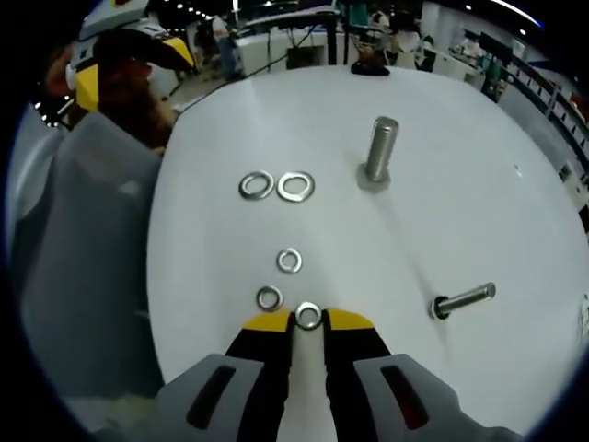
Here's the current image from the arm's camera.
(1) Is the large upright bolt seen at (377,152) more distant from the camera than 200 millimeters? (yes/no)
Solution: no
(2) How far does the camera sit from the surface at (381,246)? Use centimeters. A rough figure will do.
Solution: 14 centimeters
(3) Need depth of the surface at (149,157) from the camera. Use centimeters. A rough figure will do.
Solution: 22 centimeters
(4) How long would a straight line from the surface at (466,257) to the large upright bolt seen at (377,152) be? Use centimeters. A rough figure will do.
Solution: 12 centimeters
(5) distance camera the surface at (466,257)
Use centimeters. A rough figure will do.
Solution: 13 centimeters
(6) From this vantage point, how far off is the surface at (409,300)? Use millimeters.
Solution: 119 millimeters
